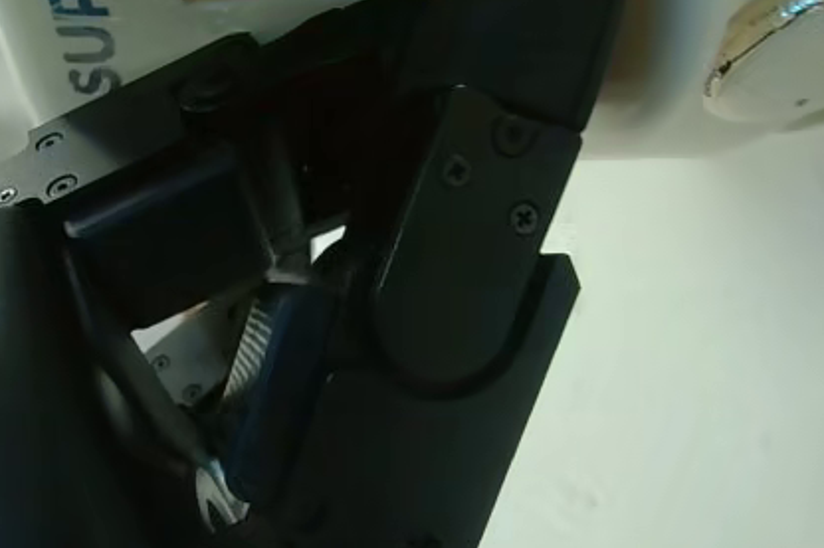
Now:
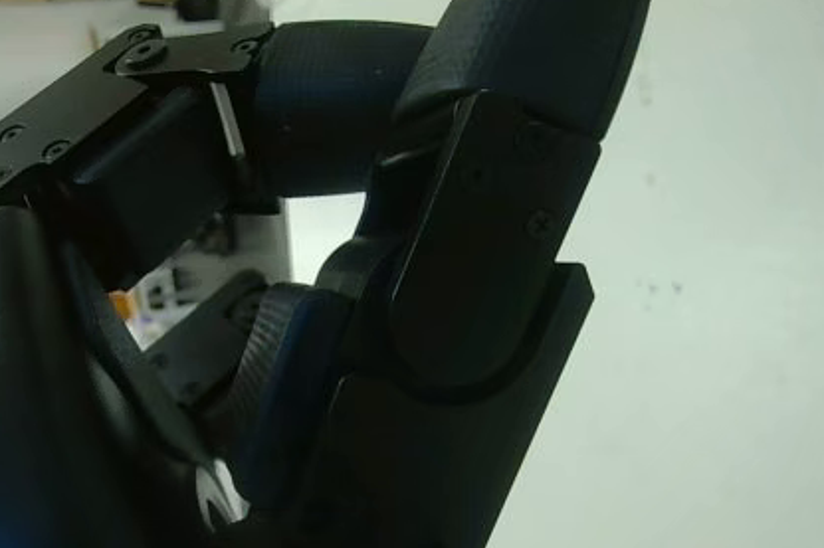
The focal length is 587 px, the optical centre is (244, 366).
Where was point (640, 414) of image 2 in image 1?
out of view
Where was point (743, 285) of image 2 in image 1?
out of view
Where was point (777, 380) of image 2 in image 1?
out of view
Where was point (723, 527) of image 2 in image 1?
out of view
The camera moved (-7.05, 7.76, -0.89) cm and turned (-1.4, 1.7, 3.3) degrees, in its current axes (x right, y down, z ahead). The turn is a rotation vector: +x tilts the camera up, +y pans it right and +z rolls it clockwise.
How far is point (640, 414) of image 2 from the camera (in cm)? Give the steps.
Same point in image 1: out of view, so can't triangulate
Depth by eye ≈ 24.4 cm
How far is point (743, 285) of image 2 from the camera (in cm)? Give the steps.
Same point in image 1: out of view, so can't triangulate
Depth by eye ≈ 19.5 cm
